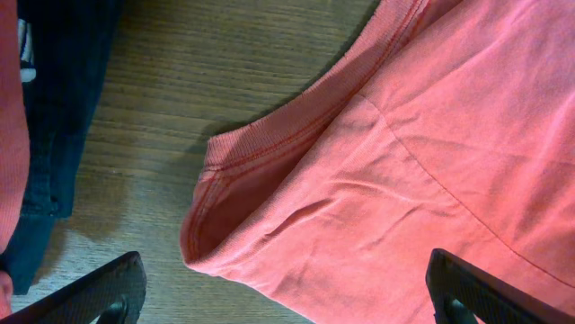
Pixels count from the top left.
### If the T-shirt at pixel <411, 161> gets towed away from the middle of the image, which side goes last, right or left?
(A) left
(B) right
(A) left

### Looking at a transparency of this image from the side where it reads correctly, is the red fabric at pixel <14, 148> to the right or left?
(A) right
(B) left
(B) left

